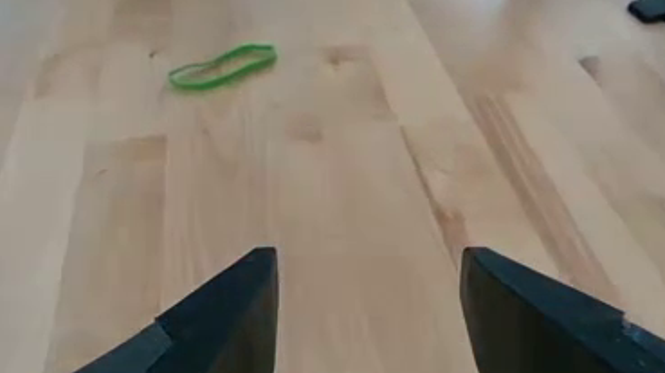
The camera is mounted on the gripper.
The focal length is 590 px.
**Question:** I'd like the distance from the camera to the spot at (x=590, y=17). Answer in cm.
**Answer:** roughly 45.3 cm

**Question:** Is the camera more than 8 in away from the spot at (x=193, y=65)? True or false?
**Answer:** true

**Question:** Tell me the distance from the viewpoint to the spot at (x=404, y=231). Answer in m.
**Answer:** roughly 0.298 m

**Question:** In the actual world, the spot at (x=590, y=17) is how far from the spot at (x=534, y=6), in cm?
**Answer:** roughly 4.2 cm

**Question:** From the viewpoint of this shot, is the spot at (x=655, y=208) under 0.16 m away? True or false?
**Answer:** false

